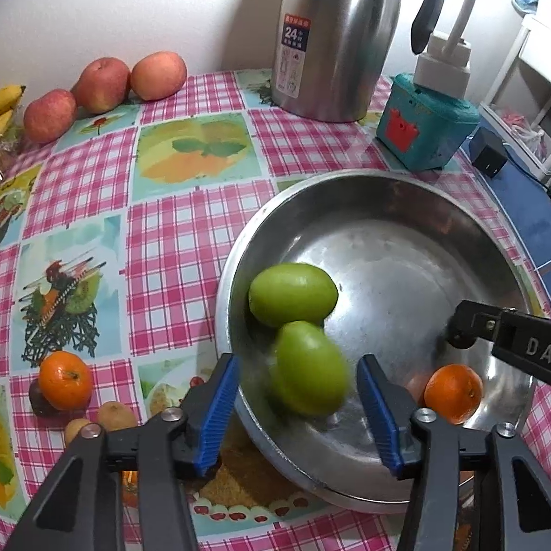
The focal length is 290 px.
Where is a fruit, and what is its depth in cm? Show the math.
Location: (286, 293)
Endpoints: (248, 297), (336, 290)
Span in pixels = √((336 - 248)² + (297 - 290)²) = 88 px
Actual span ≈ 5.0 cm
Depth = focal length · actual span / span in pixels = 290 · 5.0 / 88 = 16.5 cm
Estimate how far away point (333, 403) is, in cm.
13.5
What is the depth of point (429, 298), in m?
0.204
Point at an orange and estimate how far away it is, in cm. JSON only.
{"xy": [66, 382], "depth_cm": 11.7}
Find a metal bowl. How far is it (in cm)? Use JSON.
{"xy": [402, 253], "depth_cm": 21.7}
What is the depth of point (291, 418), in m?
0.149
